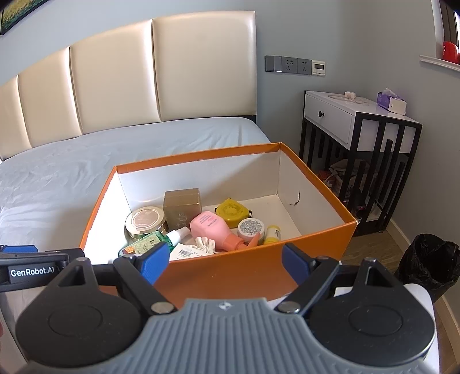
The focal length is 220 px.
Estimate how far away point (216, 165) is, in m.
0.364
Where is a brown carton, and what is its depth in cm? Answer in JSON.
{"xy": [181, 204], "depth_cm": 32.6}
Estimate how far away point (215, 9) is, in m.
0.733
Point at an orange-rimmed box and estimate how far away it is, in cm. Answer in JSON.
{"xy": [266, 177], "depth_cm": 39.6}
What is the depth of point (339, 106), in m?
0.683
